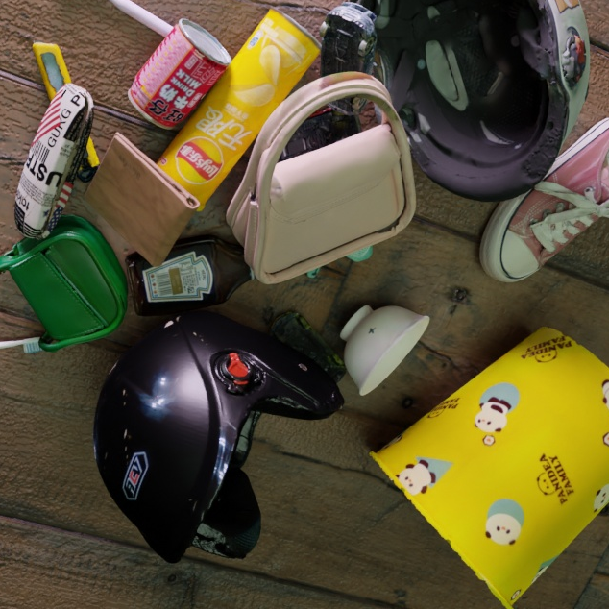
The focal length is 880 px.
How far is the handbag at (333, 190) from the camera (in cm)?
86.9
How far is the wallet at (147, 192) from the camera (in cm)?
91.1
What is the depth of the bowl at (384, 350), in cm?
101.5
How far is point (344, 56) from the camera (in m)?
0.866
